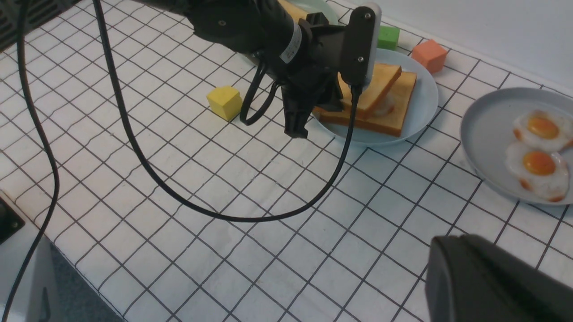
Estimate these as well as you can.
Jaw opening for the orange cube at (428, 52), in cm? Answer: Around 5.0 cm
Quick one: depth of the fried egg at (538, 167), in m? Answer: Around 0.511 m
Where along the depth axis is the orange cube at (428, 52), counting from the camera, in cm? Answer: Around 61.5 cm
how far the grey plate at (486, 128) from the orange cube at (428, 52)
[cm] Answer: Around 14.3 cm
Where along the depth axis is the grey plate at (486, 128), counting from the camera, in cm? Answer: Around 56.5 cm
